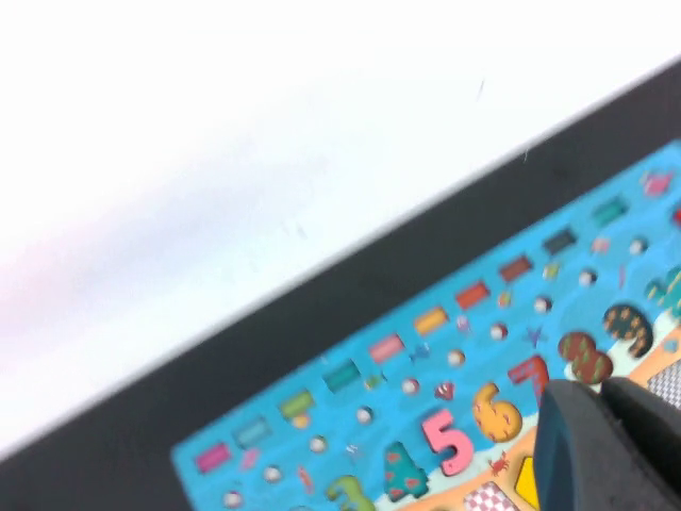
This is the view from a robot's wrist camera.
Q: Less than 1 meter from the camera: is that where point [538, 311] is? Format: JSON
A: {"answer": true}
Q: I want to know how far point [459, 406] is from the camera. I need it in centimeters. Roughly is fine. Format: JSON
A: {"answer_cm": 49}
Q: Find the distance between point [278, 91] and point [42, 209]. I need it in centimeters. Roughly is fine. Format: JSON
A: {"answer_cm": 14}
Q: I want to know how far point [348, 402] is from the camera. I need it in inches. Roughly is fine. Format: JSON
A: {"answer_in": 20}
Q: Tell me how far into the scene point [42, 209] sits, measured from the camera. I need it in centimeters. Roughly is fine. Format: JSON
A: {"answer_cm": 35}
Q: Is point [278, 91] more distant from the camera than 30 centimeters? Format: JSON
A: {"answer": true}
